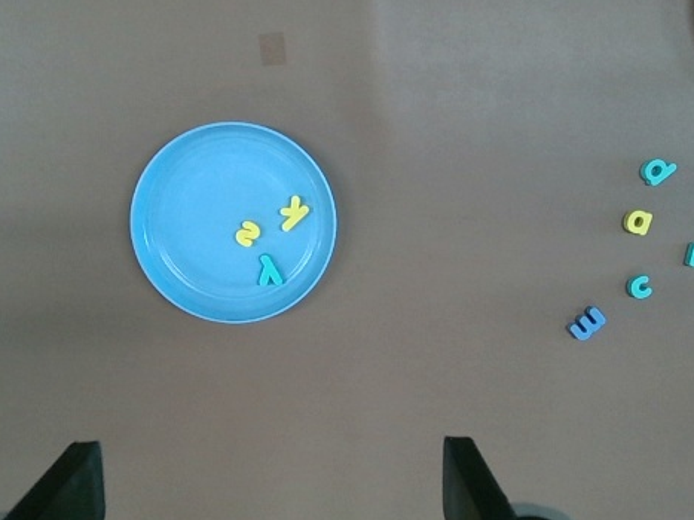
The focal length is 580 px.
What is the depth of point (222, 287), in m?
0.585
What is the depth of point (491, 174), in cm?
59.0
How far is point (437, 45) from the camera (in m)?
0.563
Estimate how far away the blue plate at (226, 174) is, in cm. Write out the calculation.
Actual size ≈ 19.7 cm
Opposite edges: (131, 222), (335, 222)
Size in the image = 335 - 131 = 204 px
Distance = focal length * actual size / size in the image = 580 * 19.7 / 204 = 56.0 cm
